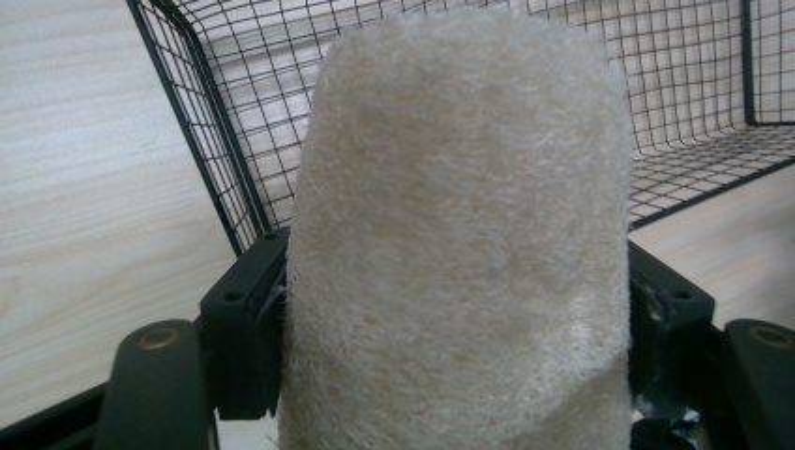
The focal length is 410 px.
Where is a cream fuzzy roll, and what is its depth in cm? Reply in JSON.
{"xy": [456, 332], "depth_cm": 6.1}
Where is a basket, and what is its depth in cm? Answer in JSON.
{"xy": [702, 51], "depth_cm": 28.6}
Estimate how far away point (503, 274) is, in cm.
6.1
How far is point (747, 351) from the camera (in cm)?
6.0
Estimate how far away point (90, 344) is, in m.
0.215
